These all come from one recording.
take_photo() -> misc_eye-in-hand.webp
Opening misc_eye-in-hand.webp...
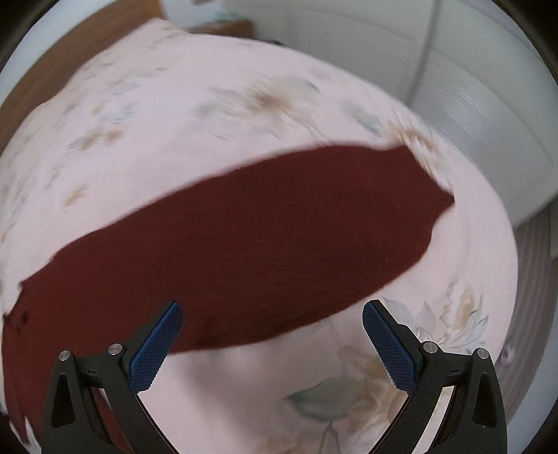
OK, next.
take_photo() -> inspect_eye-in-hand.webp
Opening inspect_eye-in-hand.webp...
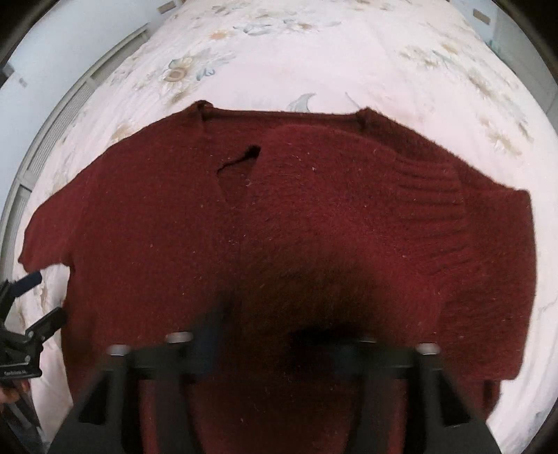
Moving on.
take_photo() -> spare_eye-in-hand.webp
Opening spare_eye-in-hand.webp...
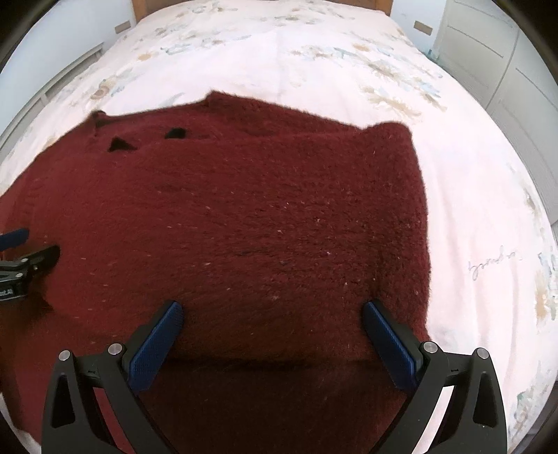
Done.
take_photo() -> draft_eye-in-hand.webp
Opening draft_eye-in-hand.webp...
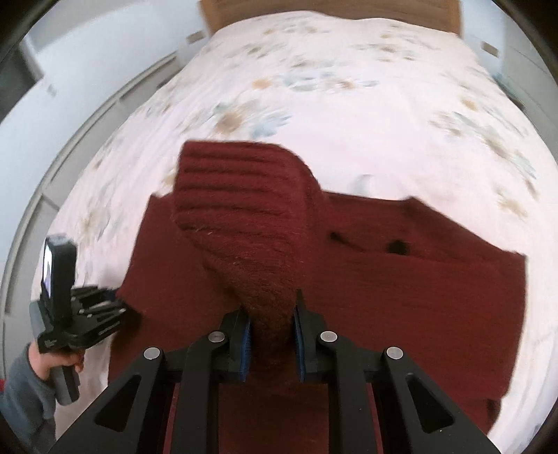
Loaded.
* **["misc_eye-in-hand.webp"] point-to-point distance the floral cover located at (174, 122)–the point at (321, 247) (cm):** 26.7
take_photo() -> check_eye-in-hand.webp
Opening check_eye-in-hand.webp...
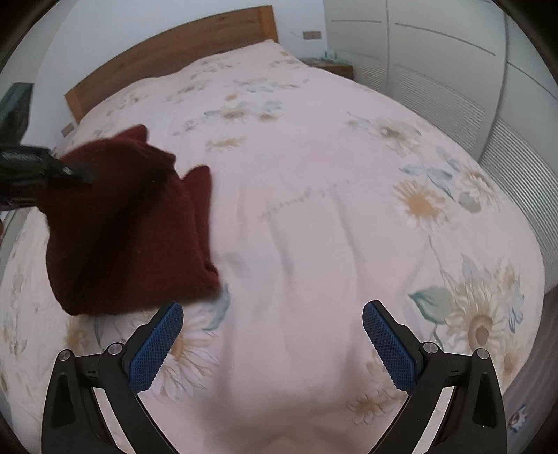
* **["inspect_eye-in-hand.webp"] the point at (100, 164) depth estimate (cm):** 22.1
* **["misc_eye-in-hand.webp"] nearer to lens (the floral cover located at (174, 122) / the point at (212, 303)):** point at (212, 303)
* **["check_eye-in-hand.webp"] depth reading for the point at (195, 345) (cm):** 18.7
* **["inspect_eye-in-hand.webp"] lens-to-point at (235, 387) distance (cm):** 12.2
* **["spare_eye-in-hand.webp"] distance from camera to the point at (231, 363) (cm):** 9.2
